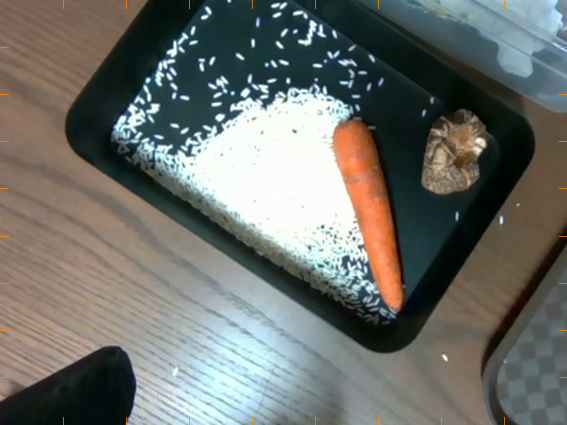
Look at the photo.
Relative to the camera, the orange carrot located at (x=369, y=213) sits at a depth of thirty-two centimetres.
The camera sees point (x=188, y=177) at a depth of thirty-six centimetres.
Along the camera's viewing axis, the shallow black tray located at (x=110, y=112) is thirty-six centimetres out.
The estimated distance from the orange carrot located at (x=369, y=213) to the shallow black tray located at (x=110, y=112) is twenty centimetres.
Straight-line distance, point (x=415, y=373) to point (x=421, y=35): twenty-five centimetres.
